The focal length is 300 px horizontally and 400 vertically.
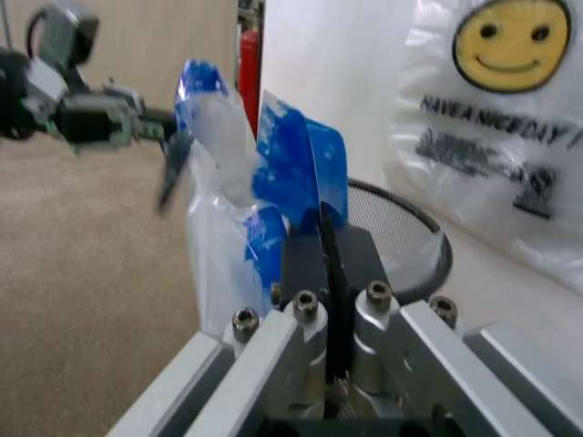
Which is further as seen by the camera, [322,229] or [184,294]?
[184,294]

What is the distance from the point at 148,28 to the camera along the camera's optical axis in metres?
1.89

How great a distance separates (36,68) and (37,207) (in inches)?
27.93

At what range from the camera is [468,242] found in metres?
0.43

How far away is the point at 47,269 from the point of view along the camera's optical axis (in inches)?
24.74

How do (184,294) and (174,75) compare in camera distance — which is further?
(174,75)

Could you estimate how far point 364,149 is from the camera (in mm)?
611

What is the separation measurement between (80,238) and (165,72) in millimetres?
1508

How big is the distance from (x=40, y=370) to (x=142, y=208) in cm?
49.8

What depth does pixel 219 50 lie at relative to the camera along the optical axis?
2.05 metres

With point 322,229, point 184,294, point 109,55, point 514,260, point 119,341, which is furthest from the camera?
point 109,55

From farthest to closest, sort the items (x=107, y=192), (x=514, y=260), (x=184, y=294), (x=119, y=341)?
(x=107, y=192) → (x=184, y=294) → (x=119, y=341) → (x=514, y=260)

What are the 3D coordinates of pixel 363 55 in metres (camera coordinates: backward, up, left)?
(-0.599, 0.251, -0.152)

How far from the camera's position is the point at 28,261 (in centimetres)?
63.8

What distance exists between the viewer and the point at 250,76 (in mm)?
1075

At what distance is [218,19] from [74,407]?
2.01 meters

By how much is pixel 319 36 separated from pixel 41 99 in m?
0.59

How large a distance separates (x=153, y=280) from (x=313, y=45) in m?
0.57

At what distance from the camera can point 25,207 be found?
0.81 m

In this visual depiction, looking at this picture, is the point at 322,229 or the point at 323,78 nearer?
the point at 322,229

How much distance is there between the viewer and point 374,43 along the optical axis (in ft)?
1.87

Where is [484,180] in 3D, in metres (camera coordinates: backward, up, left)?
(-0.394, 0.039, -0.262)

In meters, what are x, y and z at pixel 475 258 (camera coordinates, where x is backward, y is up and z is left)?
(-0.429, -0.042, -0.273)
